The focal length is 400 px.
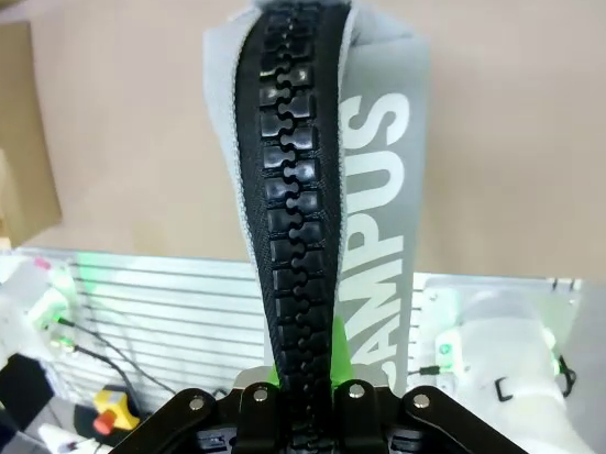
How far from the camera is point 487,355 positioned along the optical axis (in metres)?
0.427

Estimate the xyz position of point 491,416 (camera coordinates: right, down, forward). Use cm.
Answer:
(20.3, 19.9, 36.3)

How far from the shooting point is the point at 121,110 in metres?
0.349

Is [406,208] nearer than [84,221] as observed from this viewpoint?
Yes

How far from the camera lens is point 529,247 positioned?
32.9 centimetres

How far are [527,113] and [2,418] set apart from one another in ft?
8.036

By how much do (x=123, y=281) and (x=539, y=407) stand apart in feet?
2.040

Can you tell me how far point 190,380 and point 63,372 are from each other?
0.349 metres

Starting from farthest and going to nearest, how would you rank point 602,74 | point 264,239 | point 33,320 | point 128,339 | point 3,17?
point 128,339 → point 33,320 → point 3,17 → point 602,74 → point 264,239

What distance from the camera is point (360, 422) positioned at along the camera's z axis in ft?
0.309

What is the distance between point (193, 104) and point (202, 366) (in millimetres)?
484

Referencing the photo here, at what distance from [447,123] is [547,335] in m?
0.373

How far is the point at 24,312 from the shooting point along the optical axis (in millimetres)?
570

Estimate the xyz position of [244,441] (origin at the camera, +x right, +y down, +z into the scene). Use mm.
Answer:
(-14, 53, 88)

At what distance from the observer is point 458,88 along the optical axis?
0.291 m

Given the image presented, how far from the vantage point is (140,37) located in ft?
1.041

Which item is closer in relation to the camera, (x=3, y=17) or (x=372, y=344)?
(x=372, y=344)

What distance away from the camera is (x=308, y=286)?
0.326 ft

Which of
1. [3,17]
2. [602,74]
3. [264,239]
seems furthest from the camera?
[3,17]

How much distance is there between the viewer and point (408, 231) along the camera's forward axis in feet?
0.508

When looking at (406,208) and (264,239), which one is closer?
(264,239)

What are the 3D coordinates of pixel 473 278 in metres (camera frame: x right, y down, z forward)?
(0.224, 0.066, 0.492)

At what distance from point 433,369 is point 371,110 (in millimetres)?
478
